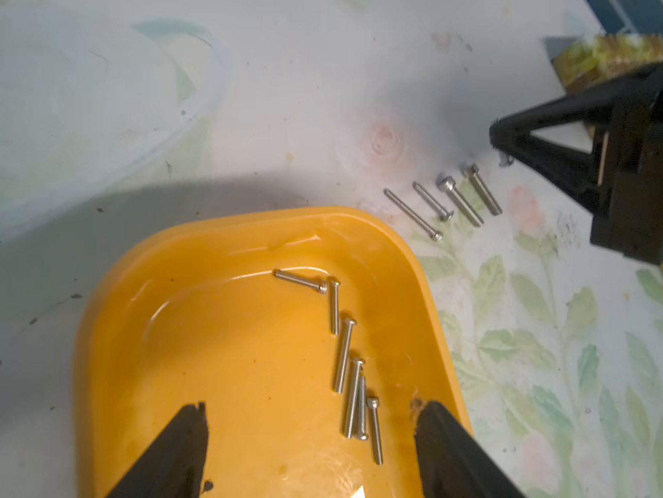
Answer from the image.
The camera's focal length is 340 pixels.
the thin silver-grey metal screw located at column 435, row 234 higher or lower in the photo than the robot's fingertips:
Higher.
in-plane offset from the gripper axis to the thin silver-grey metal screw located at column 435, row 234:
Right by 4.0 inches and down by 2.1 inches.
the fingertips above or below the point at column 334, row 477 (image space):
Above.
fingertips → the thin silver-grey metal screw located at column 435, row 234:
8.3 inches.
